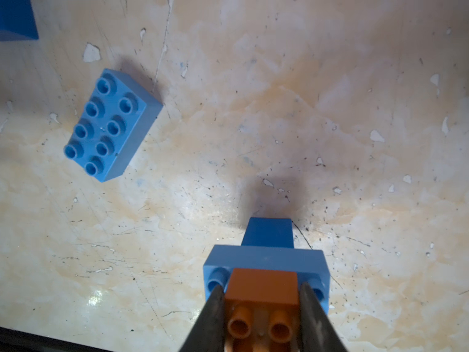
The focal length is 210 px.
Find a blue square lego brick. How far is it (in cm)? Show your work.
Location: (121, 111)
Opposite edges: (84, 168), (136, 82)
Apparent size = √((136 - 84)² + (168 - 82)²) = 100 px
Actual size ≈ 6.3 cm
Distance = focal length · actual size / apparent size = 210 · 6.3 / 100 = 13.2 cm
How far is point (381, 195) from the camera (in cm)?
14.6
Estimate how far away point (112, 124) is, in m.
0.130
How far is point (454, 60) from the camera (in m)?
0.122
